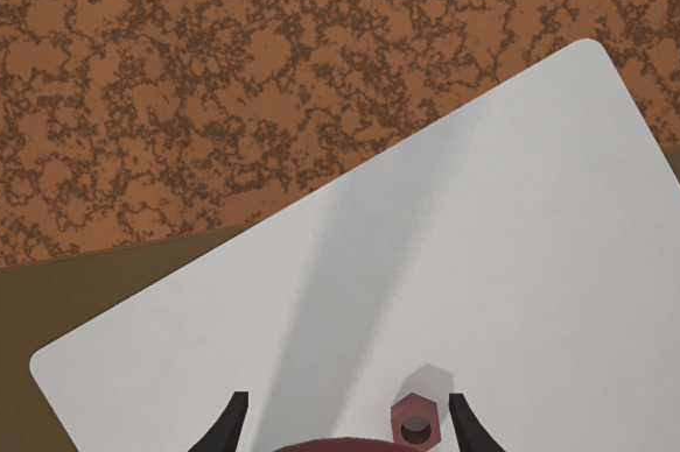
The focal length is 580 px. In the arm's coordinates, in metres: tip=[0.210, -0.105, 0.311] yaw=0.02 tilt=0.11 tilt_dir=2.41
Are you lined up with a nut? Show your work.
Nut: at (421, 409)
Where the gripper would land: (379, 223)
Gap right in the image ≈ 0.036 m
Gap up in the image ≈ -0.147 m
Image right, in the arm's axes = (cos(yaw), sin(yaw)) = (cos(0.02), sin(0.02)) = (1.000, 0.020)
Image up, in the arm's axes = (-sin(yaw), cos(yaw)) = (-0.020, 1.000)
Move = gap right · image right + gap up · image up = 0.036 · (1.000, 0.020) + (-0.147) · (-0.020, 1.000) = (0.039, -0.146) m
New position = tip + move = (0.210, -0.105) + (0.039, -0.146) = (0.249, -0.251) m
Distance to move = √(0.039² + (-0.146)²) = 0.151 m
Lined up (within 0.02 m)? 0.151 ≥ 0.02, so no
